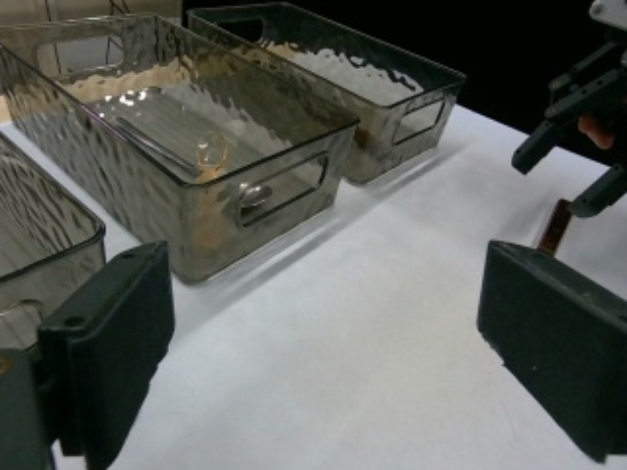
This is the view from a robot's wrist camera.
**Question:** i need the depth for the spot at (602, 441)
[meters]
**Answer:** around 0.072 m

**Question:** In terms of distance from the camera, does the spot at (42, 179) exceed the spot at (200, 157)?
**Answer:** no

**Question:** Would the spot at (604, 61) be farther from the viewpoint than the spot at (447, 371)?
**Answer:** yes

**Question:** The spot at (163, 414) is how far from the camera? [meters]
**Answer:** around 0.199 m

**Question:** How far apart are the spot at (42, 179) and the spot at (602, 441) in real space, point to point? [meters]
**Answer:** around 0.228 m

**Question:** Where along the depth axis is the spot at (328, 243), counting from the camera? [meters]
**Answer:** around 0.316 m

